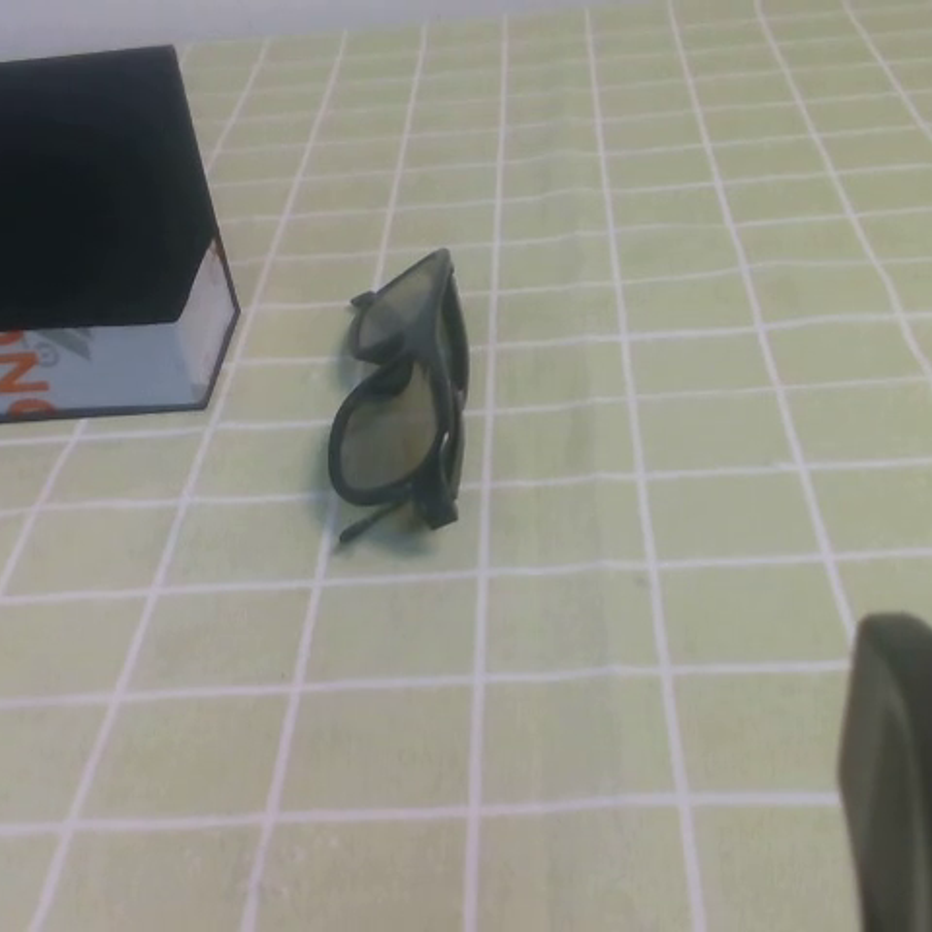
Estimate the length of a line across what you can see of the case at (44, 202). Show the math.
Actual span ≈ 12.1 cm
Endpoints: (34, 60), (61, 418)
Span in the image = √((61 − 34)² + (418 − 60)²) = 359 px
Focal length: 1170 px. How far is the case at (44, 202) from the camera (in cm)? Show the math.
Depth = focal length × actual span ÷ span in the image = 1170 × 12.1 ÷ 359 = 39.4 cm
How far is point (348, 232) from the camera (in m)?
0.50
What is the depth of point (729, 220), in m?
0.47
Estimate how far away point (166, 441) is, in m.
0.40
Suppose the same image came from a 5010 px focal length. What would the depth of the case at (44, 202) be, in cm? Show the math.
Depth = focal length × actual span ÷ span in the image = 5010 × 12.1 ÷ 359 = 168.9 cm
